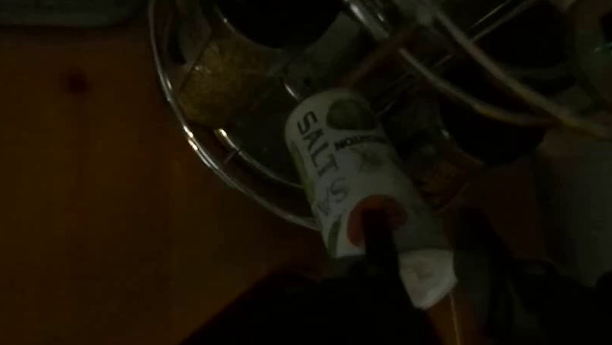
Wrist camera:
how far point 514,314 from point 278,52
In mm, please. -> Around 111 mm
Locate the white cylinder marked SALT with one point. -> 360,164
